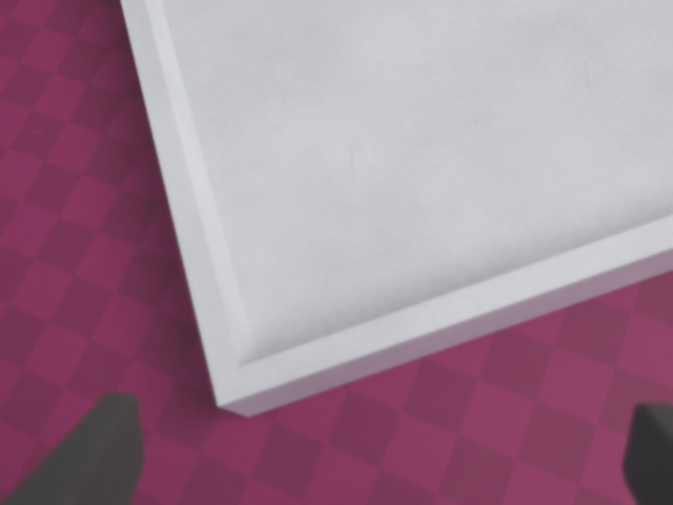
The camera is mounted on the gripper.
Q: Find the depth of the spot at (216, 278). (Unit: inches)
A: 5.8 in
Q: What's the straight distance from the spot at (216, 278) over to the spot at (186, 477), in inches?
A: 1.9 in
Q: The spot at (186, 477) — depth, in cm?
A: 15.7 cm
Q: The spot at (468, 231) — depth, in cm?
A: 16.2 cm
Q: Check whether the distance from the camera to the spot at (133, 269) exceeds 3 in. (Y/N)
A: Y
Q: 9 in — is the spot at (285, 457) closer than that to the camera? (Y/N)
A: Y
